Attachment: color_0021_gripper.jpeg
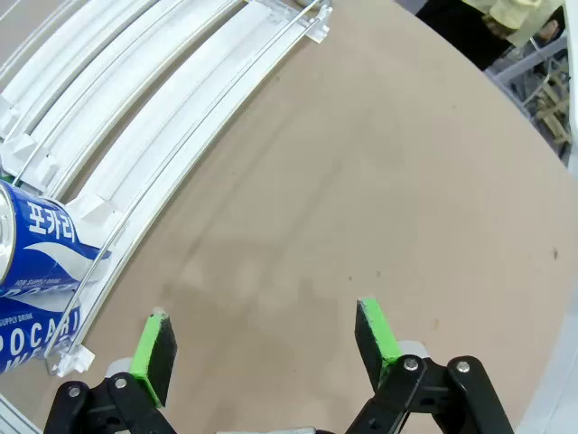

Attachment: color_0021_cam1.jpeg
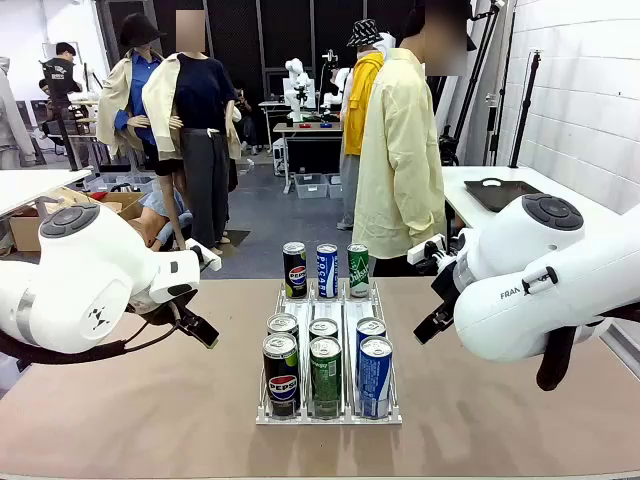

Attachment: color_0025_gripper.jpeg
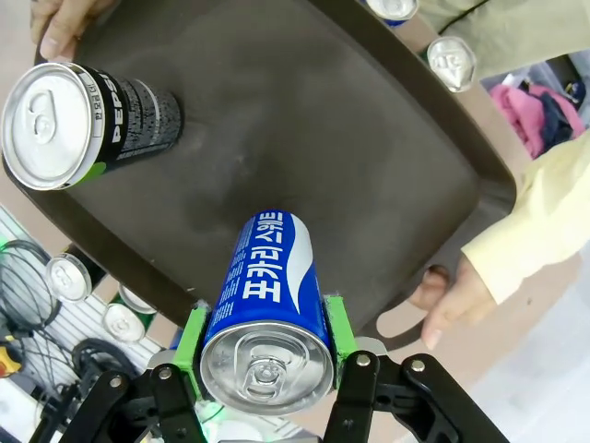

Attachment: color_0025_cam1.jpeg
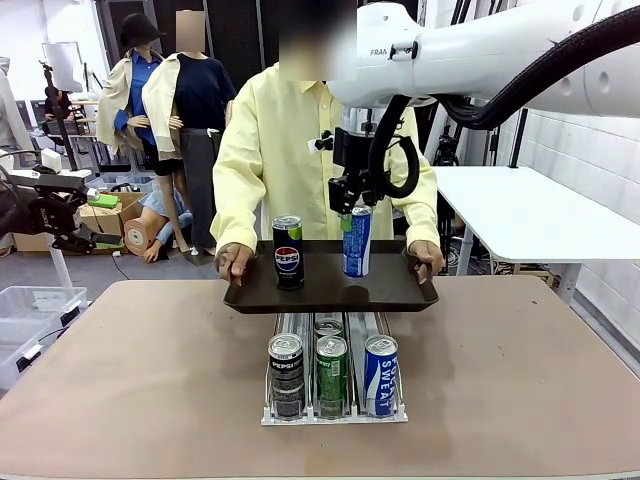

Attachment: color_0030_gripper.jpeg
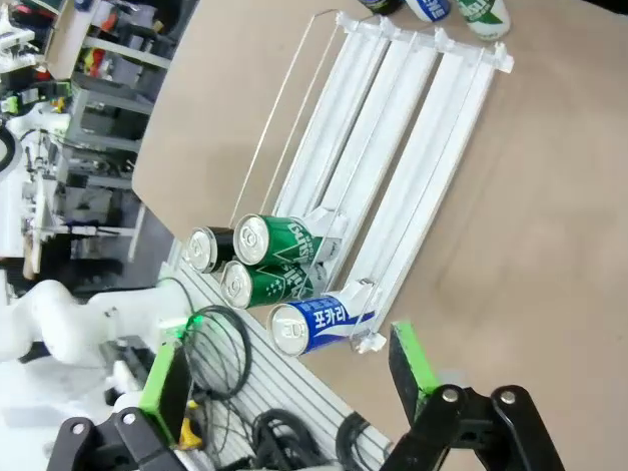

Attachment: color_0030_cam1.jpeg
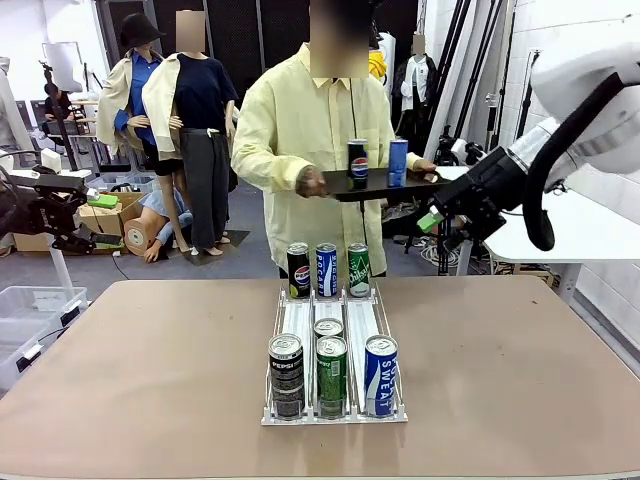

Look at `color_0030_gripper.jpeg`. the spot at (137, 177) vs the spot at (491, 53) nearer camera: spot at (491, 53)
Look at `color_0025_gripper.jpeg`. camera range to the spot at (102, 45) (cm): 21.3
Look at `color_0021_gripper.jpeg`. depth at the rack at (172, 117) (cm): 24.3
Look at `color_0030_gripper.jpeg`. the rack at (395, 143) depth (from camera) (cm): 41.7
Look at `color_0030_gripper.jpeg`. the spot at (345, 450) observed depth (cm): 60.1
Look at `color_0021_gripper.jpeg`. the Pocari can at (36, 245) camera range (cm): 11.5
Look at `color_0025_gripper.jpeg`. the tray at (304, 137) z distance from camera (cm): 25.5
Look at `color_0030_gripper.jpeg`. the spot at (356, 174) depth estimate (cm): 44.9
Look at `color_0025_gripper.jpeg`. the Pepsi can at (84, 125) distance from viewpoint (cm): 11.0
